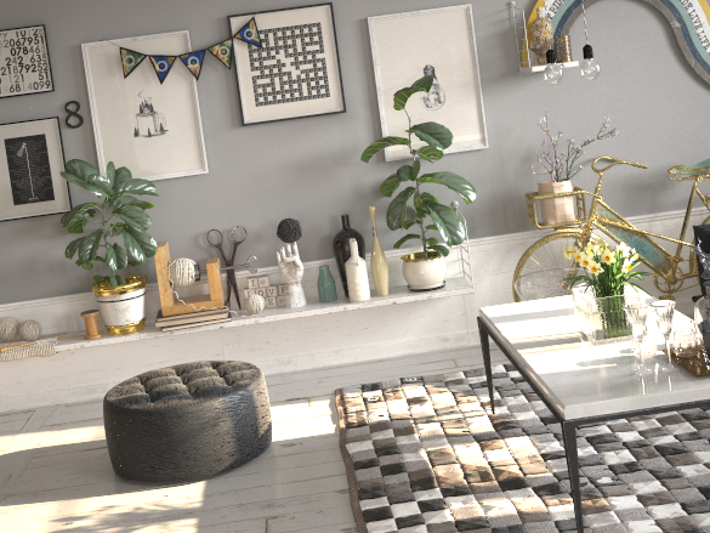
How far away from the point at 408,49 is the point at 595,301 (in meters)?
2.35

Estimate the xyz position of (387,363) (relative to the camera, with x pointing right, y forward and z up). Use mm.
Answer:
(179, 5994, -525)

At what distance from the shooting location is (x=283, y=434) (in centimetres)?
507

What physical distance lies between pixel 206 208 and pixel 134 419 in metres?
1.66

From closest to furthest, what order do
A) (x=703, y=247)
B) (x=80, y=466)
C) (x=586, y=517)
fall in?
(x=586, y=517)
(x=80, y=466)
(x=703, y=247)

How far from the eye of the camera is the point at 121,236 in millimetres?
5919

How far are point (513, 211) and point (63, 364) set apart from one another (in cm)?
265

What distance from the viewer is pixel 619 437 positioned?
4453 millimetres

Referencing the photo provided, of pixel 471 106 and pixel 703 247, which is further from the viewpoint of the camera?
pixel 471 106

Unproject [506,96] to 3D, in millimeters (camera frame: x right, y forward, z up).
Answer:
(846, 5932, 945)

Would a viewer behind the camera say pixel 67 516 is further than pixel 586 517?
Yes

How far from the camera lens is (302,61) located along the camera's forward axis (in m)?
5.80

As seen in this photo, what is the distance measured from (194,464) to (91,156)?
2.05 metres

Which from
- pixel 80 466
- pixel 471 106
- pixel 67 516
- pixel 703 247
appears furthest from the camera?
pixel 471 106

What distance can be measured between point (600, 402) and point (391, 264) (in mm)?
2724

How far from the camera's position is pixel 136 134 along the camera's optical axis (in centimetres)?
580

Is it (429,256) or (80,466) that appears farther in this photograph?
(429,256)

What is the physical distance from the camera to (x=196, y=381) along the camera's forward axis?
482cm

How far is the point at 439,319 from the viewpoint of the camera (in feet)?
20.1

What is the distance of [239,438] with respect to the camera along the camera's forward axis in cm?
465

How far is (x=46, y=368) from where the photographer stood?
6.01 meters

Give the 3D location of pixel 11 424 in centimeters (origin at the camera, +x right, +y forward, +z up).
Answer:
(-181, 577, -83)

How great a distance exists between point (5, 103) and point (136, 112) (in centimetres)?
71
